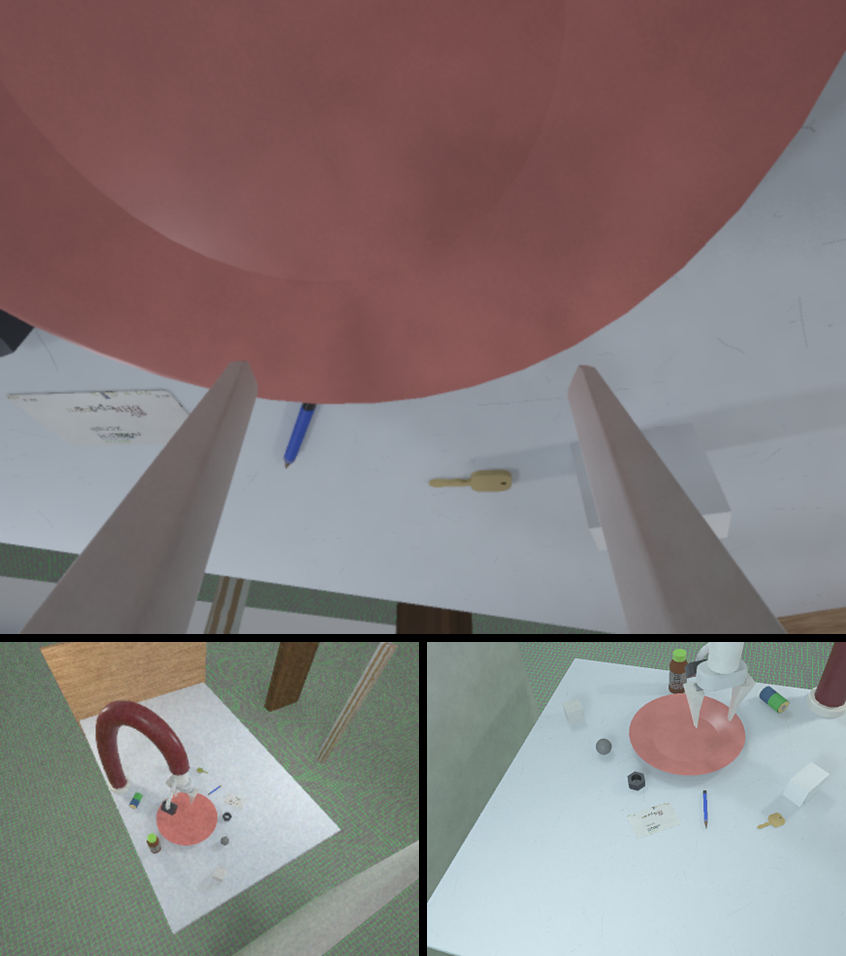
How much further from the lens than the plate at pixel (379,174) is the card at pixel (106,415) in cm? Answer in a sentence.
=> The distance from the camera to the card at pixel (106,415) exceeds that to the plate at pixel (379,174) by 10.7 cm.
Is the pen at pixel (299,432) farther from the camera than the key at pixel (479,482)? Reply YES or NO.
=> NO
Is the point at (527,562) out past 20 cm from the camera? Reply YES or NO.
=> YES
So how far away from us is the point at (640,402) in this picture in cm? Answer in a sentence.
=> The camera sees the point at (640,402) at a depth of 22.3 cm.
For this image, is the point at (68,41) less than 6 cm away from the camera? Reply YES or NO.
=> NO
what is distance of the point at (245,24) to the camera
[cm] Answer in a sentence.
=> From the lens, the point at (245,24) is about 10.3 cm away.
